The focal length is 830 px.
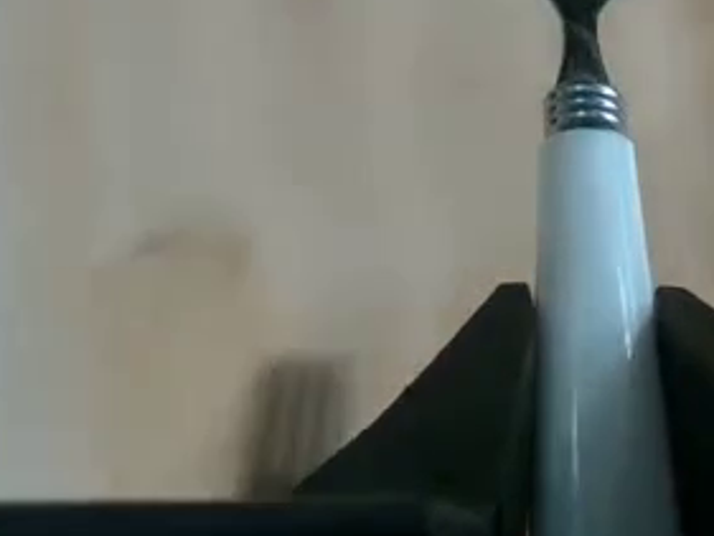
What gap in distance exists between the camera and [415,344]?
237mm

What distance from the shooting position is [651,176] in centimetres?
23.0

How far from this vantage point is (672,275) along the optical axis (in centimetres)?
22.9

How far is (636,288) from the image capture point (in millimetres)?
92

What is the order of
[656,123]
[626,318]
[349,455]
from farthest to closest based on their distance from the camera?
1. [656,123]
2. [626,318]
3. [349,455]

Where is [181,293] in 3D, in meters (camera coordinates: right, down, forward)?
(-0.046, 0.006, 0.243)

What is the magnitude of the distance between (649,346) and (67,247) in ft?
0.630

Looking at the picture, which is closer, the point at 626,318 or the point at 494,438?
the point at 494,438

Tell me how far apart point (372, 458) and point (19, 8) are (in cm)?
22.3

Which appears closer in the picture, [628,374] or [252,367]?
[628,374]

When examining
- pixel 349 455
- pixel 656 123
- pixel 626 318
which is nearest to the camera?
pixel 349 455

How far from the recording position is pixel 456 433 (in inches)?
2.70

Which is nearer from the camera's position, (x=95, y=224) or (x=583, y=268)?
(x=583, y=268)

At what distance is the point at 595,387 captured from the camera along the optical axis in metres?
0.085

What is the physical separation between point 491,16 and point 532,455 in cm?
17.9

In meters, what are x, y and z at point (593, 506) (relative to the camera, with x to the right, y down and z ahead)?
(0.023, 0.023, 0.078)

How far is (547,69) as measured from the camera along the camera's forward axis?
0.766 feet

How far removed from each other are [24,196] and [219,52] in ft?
0.215

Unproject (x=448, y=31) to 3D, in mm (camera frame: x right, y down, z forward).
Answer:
(27, -69, 237)

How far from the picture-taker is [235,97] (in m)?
0.242

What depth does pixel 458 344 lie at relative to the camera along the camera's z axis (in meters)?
0.087
